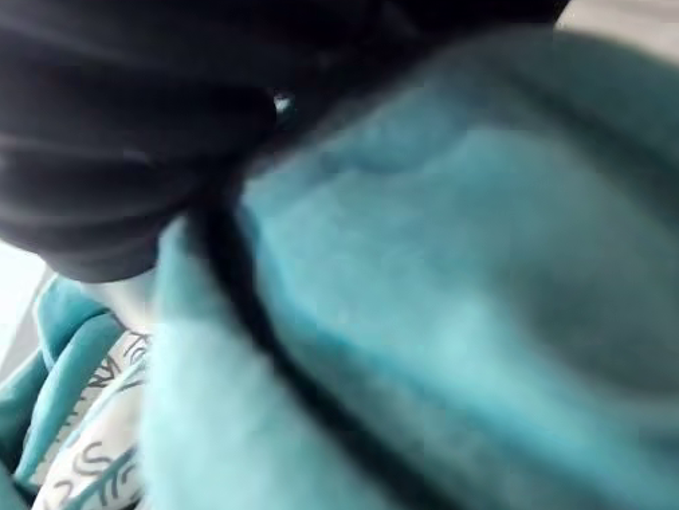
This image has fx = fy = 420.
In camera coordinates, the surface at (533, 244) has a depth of 63 millimetres.
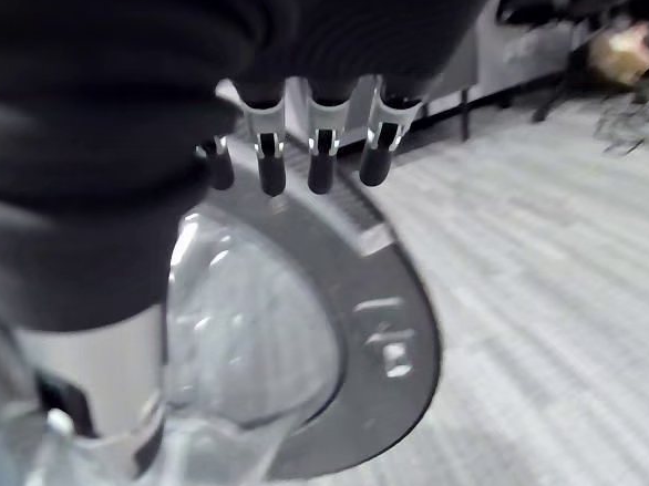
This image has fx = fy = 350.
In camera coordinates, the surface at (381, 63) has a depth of 70 millimetres.
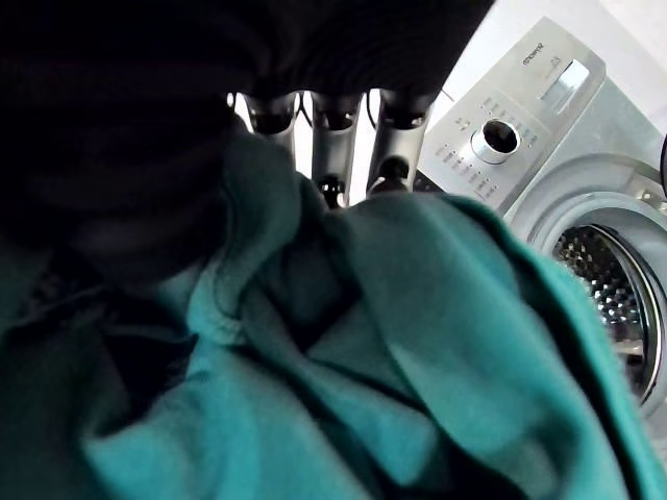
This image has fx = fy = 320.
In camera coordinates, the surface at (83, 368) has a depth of 73 millimetres.
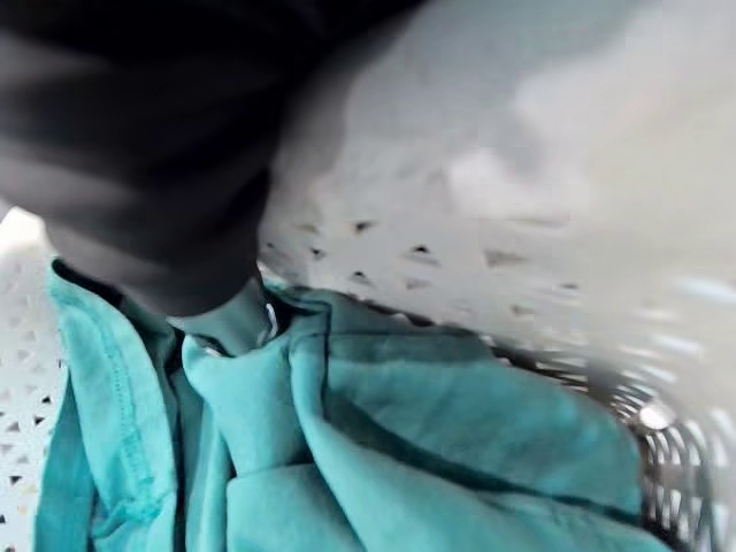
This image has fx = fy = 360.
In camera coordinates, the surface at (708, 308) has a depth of 65 millimetres.
